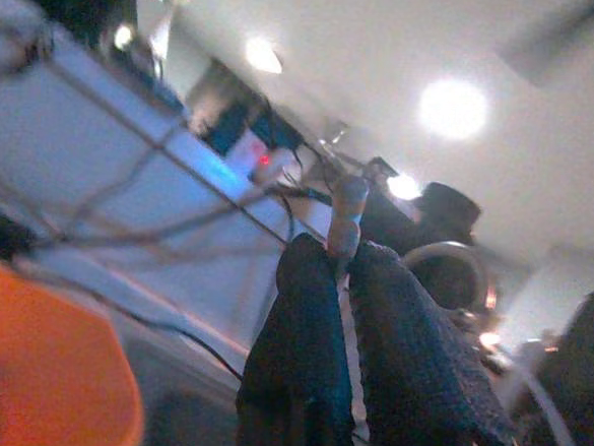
Operator: distance from camera to point (173, 123)?
a: 11 inches b: 6 inches c: 19 inches
Robot: c
Operator: Compute the depth of point (143, 277) in camera coordinates.
a: 21 inches b: 12 inches
Robot: a
Operator: I need to know which of point (21, 55) and point (260, 368) is farther from the camera.
a: point (21, 55) b: point (260, 368)
Robot: a
Operator: Checking: how far is point (209, 266) from my camera right now?
a: 22 inches b: 11 inches
Robot: a
Operator: How far back from the lens is point (337, 303)?
a: 3 inches b: 11 inches c: 6 inches
Robot: a
Operator: Report the depth value at point (87, 98).
a: 67 inches b: 35 inches c: 19 inches d: 10 inches
Robot: c
